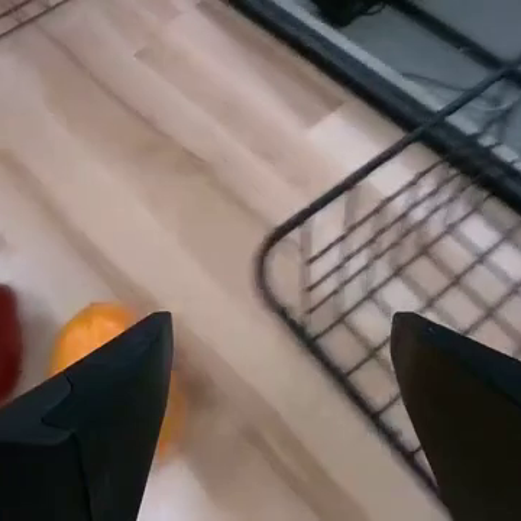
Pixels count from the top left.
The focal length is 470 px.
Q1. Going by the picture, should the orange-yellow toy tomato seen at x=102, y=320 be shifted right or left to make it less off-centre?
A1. right

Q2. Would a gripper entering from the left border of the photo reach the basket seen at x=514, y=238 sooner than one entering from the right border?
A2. no

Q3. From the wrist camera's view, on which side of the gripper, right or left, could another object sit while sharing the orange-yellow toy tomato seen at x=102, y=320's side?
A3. left

